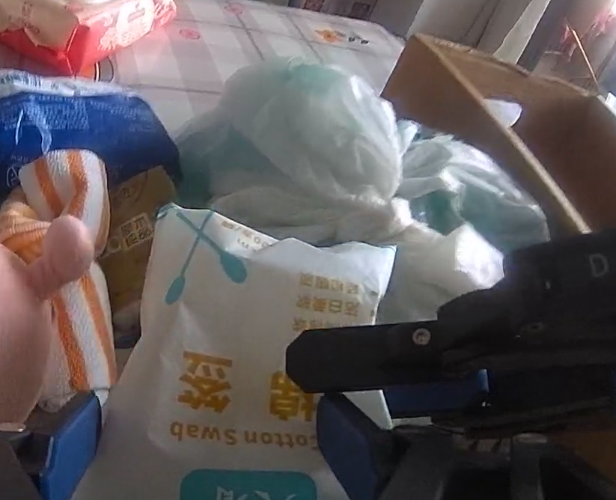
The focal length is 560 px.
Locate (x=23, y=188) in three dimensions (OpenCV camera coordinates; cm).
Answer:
(-14.2, -3.3, 25.4)

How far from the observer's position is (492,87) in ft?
1.590

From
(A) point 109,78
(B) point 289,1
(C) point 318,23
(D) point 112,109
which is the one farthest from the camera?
(B) point 289,1

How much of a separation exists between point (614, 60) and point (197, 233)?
2936mm

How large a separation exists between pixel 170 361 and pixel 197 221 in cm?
4.1

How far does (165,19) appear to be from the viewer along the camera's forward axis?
1.648ft

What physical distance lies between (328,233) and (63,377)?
0.441ft

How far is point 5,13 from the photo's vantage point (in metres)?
0.375

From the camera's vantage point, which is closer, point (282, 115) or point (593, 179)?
point (282, 115)

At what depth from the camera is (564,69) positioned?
8.337 ft

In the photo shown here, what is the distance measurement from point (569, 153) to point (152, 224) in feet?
1.634

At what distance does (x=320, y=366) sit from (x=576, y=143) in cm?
55.6

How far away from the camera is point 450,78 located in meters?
0.374

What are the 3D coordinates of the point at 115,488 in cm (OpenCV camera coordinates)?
(-4.7, 6.1, 12.6)

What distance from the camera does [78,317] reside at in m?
0.225

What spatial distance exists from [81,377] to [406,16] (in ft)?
5.979

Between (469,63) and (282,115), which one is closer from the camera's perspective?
(282,115)

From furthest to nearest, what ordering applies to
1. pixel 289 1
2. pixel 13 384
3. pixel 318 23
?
1. pixel 289 1
2. pixel 318 23
3. pixel 13 384

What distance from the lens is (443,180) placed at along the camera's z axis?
27.1cm

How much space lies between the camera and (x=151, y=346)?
0.456ft

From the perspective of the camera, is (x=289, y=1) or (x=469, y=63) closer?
(x=469, y=63)

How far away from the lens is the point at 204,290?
14.7 cm

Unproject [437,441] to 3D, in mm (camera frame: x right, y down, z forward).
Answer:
(25, 35, 98)
